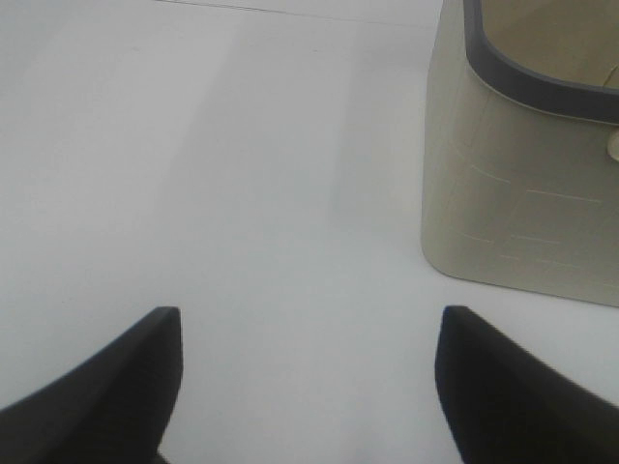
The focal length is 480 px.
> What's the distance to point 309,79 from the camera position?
Approximately 585 millimetres
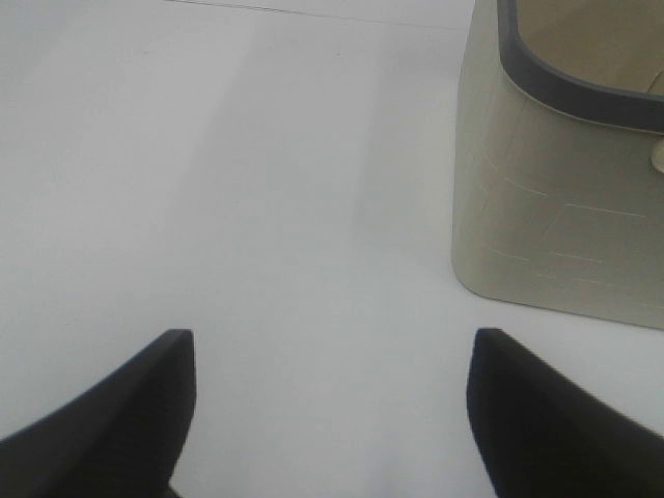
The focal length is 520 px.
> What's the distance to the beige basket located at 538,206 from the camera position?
Approximately 331 millimetres
